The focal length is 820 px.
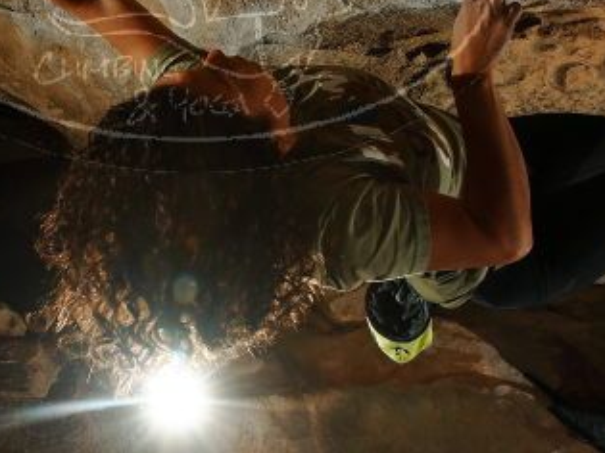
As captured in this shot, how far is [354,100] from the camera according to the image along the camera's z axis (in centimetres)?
206

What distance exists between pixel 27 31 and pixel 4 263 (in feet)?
7.76

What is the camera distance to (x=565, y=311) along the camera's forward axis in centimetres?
577

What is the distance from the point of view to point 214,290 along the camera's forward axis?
76.8 inches

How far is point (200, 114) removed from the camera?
184 centimetres

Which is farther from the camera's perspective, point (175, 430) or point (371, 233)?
point (175, 430)

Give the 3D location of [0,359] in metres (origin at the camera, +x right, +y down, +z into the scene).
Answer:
(-1.85, 0.82, 4.91)

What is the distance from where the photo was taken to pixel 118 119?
6.26 feet

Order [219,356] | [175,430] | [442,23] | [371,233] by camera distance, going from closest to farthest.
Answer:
[371,233], [219,356], [442,23], [175,430]

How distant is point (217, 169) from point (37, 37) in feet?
5.46

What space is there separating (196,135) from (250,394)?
3853 millimetres

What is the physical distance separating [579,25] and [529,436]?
3298 millimetres

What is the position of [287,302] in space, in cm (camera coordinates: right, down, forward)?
(-4, 18, 201)

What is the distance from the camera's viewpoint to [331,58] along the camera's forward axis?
9.48 ft

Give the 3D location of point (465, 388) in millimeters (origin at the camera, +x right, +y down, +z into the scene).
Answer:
(1019, 1028, 5555)

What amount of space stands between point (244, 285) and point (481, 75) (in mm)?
709

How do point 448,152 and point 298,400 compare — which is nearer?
point 448,152

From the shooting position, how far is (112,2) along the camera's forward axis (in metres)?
2.13

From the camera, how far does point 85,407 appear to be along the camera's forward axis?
531 centimetres

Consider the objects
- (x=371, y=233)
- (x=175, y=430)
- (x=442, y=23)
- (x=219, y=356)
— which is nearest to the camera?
(x=371, y=233)

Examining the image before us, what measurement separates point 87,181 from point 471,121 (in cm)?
91

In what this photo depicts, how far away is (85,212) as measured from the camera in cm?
198

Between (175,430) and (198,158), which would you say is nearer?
(198,158)
